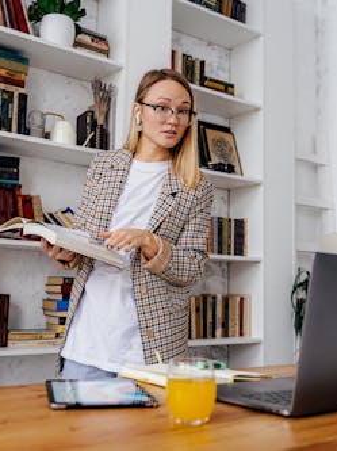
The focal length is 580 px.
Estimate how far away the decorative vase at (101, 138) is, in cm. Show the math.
Endpoints: (102, 124), (102, 150)
True size ≈ 12.0 cm
Apparent size = 150 − 124 = 26 px
Depth = focal length × true size / apparent size = 580 × 12.0 / 26 = 267.7 cm
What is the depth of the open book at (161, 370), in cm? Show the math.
Endpoints: (120, 375), (269, 375)
True size ≈ 29.4 cm
Apparent size = 269 − 120 = 149 px
Depth = focal length × true size / apparent size = 580 × 29.4 / 149 = 114.4 cm
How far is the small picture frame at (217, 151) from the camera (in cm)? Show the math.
Endpoints: (220, 125), (220, 172)
True size ≈ 26.4 cm
Apparent size = 172 − 125 = 47 px
Depth = focal length × true size / apparent size = 580 × 26.4 / 47 = 325.8 cm
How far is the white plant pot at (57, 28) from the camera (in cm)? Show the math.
Endpoints: (38, 30), (75, 30)
True size ≈ 16.5 cm
Apparent size = 75 − 38 = 37 px
Depth = focal length × true size / apparent size = 580 × 16.5 / 37 = 258.6 cm
